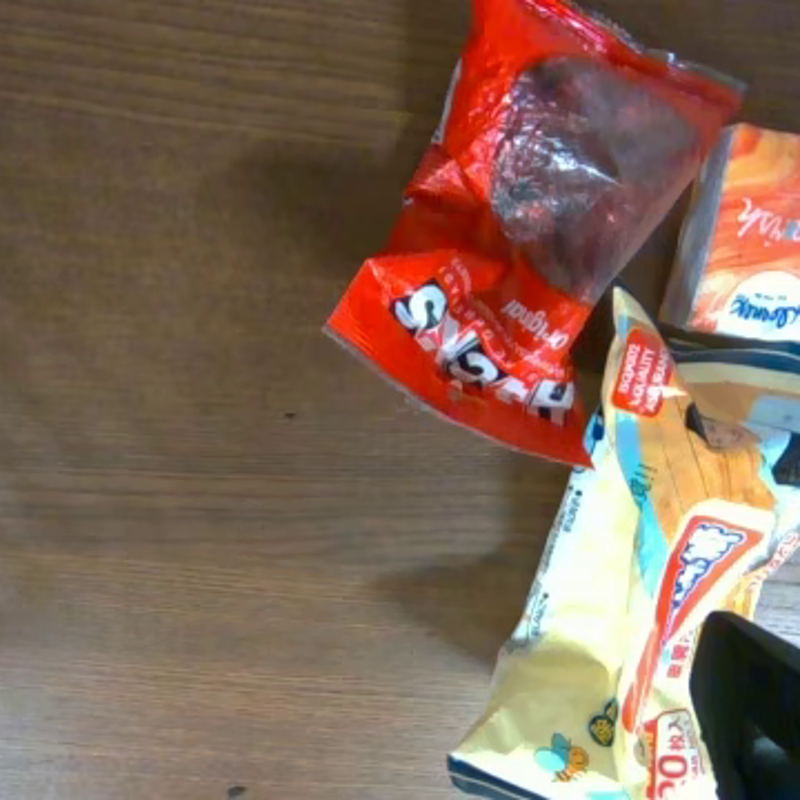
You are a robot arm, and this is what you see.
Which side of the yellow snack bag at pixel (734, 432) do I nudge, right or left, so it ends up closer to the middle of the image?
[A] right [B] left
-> [A]
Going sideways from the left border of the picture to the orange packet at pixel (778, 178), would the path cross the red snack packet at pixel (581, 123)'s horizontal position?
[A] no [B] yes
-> [B]
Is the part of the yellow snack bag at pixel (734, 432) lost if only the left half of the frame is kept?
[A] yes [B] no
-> [A]
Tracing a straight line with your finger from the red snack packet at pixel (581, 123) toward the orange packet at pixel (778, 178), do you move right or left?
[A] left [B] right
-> [B]
